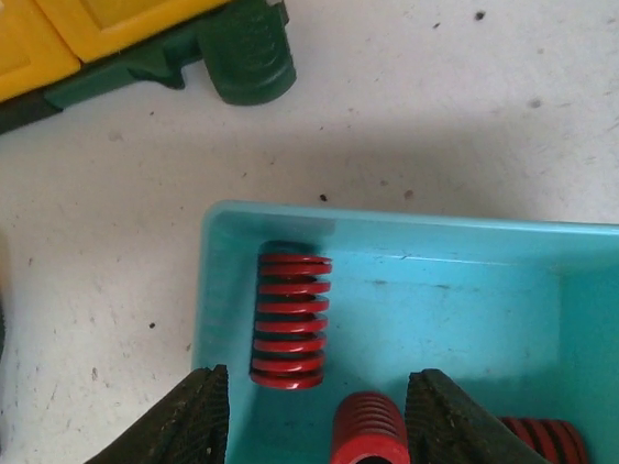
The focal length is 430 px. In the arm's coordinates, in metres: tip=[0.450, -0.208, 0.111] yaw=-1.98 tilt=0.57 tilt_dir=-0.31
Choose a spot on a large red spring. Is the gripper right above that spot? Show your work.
Large red spring: at (288, 337)
Going straight down, the gripper lands at: (338, 346)
Error right in the picture ≈ -0.018 m
Error up in the picture ≈ 0.006 m
Picture right, in the arm's axes = (cos(yaw), sin(yaw)) = (cos(-1.98), sin(-1.98)) = (-0.398, -0.917)
Picture up, in the arm's axes = (-sin(yaw), cos(yaw)) = (0.917, -0.398)
Move = error right × picture right + error up × picture up = -0.018 × (-0.398, -0.917) + 0.006 × (0.917, -0.398) = (0.013, 0.014) m
New position = tip + move = (0.450, -0.208) + (0.013, 0.014) = (0.463, -0.194) m
Distance to move = √(0.013² + 0.014²) = 0.019 m
Lined up (within 0.02 m)? 0.019 < 0.02, so yes
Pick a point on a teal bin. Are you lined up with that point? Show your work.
Teal bin: at (540, 315)
Going straight down, the gripper lands at: (338, 346)
Error right in the picture ≈ 0.086 m
Error up in the picture ≈ 0.012 m
Picture right, in the arm's axes = (cos(yaw), sin(yaw)) = (cos(-1.98), sin(-1.98)) = (-0.398, -0.917)
Picture up, in the arm's axes = (-sin(yaw), cos(yaw)) = (0.917, -0.398)
Move = error right × picture right + error up × picture up = 0.086 × (-0.398, -0.917) + 0.012 × (0.917, -0.398) = (-0.023, -0.084) m
New position = tip + move = (0.450, -0.208) + (-0.023, -0.084) = (0.427, -0.292) m
Distance to move = √((-0.023)² + (-0.084)²) = 0.087 m
Lined up (within 0.02 m)? 0.087 ≥ 0.02, so no
